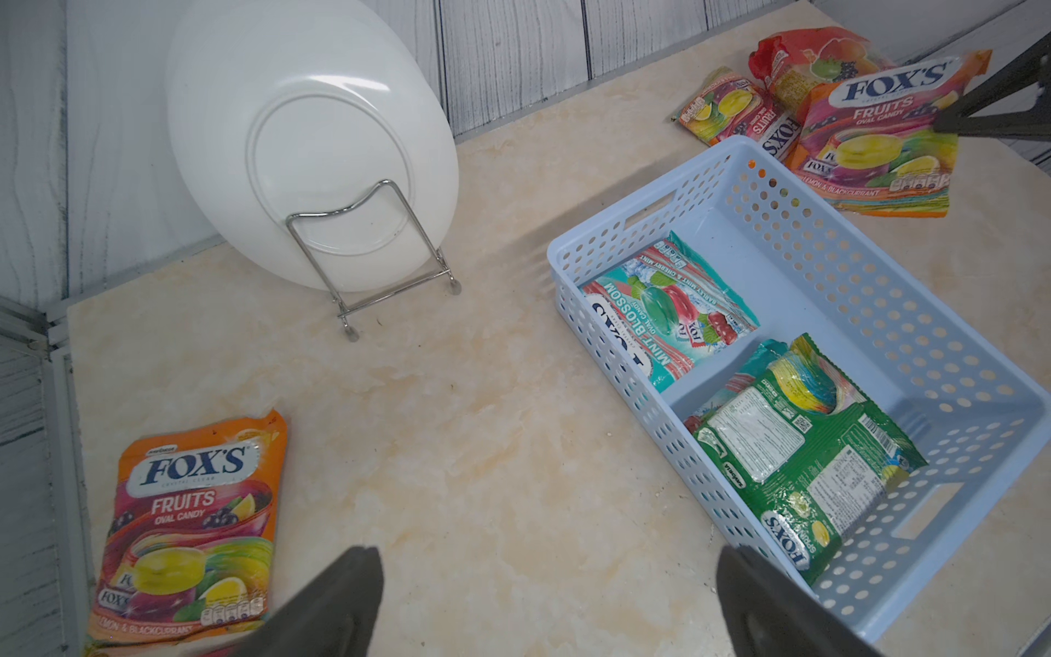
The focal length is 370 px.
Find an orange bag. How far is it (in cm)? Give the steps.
Location: (184, 578)
Edges: (111, 524), (272, 542)
Size in the image = sqrt((272 - 111)^2 + (542 - 524)^2) = 162 px
Physical size: about 12.3 cm
Distance = focal length * physical size / size in the image = 370 * 12.3 / 162 = 28.1 cm
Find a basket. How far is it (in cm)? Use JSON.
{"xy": [815, 279], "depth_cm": 37.7}
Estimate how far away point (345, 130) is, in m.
0.27
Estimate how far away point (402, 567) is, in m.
0.30
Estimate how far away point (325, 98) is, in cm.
25.4
